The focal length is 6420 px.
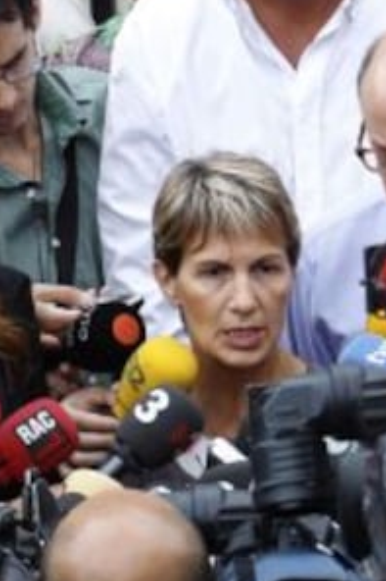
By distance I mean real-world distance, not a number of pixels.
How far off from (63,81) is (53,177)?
0.25 meters

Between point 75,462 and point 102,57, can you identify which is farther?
point 102,57

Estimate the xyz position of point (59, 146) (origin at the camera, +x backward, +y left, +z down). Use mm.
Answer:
(-12808, 266, -287)

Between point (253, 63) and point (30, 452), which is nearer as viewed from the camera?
point (30, 452)

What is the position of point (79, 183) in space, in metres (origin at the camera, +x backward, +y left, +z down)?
(-12.82, 0.23, -0.21)

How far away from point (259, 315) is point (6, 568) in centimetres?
210

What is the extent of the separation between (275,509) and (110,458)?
1996 millimetres

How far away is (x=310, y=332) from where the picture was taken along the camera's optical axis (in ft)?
39.7

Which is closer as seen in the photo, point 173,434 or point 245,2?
point 173,434

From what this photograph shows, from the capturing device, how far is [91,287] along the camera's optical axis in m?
12.7

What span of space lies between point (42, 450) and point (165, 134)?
2.10 meters

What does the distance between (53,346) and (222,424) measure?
1.29 feet

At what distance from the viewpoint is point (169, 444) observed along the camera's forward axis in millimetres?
10520

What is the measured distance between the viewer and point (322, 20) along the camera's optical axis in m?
12.7

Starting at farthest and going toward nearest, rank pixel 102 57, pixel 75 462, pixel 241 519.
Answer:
pixel 102 57, pixel 75 462, pixel 241 519

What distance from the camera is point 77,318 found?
39.0 feet

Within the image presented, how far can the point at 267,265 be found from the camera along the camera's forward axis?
11750mm

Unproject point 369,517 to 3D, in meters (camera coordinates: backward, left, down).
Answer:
(-8.42, -0.23, 0.30)

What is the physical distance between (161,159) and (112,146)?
0.33ft

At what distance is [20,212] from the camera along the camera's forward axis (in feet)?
41.7

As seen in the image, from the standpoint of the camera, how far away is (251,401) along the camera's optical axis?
8.98 meters

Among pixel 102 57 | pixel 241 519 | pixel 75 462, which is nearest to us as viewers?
pixel 241 519

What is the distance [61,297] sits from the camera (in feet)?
39.6
